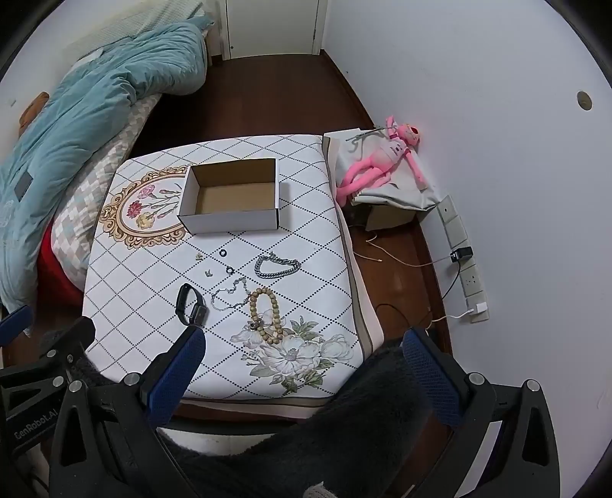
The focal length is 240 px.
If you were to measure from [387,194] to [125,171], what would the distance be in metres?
0.82

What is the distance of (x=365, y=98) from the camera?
3.774 feet

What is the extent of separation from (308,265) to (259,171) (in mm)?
213

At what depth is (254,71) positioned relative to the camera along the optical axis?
1.44m

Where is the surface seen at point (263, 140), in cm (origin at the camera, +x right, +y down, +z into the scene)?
(-10.0, -29.8, 52.8)

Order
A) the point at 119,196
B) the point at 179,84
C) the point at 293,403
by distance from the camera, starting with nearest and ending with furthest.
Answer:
the point at 293,403 → the point at 119,196 → the point at 179,84

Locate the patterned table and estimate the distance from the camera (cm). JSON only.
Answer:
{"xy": [126, 268], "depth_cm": 38.8}

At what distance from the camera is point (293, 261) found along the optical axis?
0.42m

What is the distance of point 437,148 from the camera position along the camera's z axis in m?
0.69

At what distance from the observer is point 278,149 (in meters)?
0.52

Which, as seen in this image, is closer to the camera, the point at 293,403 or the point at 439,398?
the point at 439,398

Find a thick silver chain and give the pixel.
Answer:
[275, 267]

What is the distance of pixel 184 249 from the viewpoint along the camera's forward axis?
0.41 meters

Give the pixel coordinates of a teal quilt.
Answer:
(77, 114)

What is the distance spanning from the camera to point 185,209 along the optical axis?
387mm

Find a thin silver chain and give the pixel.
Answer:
(229, 295)

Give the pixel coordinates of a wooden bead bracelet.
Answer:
(265, 315)

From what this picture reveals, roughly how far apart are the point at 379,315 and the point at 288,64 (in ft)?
6.74

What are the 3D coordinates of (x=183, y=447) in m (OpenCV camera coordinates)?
(-0.219, 0.338, 0.285)

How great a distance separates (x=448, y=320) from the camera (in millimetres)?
761

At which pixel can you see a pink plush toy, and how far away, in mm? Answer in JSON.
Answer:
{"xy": [382, 161], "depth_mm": 823}

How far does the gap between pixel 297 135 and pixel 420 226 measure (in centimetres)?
64.5

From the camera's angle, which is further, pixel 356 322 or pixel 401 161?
pixel 401 161
